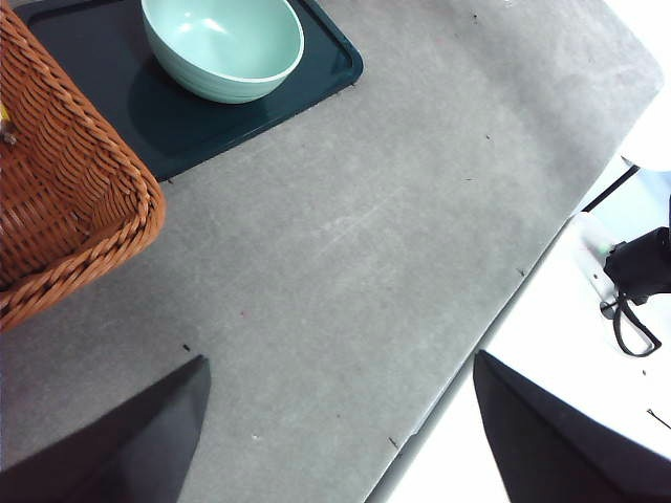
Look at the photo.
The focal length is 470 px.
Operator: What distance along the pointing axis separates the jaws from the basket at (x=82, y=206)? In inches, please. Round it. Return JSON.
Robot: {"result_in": 7}
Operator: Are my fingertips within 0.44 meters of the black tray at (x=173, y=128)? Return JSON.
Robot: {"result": true}
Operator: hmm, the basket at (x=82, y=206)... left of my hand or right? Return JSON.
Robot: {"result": "left"}
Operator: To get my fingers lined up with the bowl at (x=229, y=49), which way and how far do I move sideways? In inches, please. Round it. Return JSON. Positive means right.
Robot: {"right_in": -4}
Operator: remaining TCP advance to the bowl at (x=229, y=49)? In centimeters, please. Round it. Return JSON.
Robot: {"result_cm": 34}
